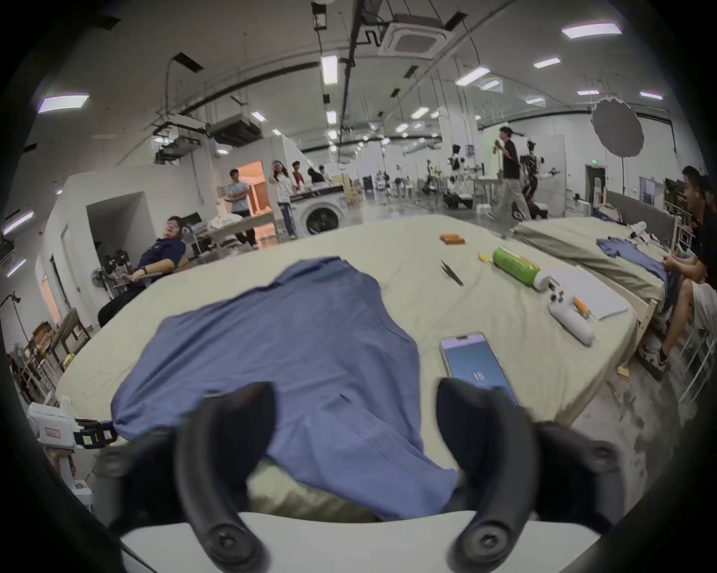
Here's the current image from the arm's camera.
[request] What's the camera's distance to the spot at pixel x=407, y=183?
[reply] Roughly 7.41 m.
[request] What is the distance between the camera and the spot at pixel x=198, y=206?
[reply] Roughly 5.28 m.
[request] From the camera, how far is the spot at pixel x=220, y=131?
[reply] Roughly 3.95 m.
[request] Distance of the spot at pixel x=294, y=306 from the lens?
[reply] Roughly 0.47 m.
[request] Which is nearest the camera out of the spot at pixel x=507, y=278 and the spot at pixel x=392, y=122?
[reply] The spot at pixel x=507, y=278.
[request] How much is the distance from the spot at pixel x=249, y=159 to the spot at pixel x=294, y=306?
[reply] Roughly 7.52 m.
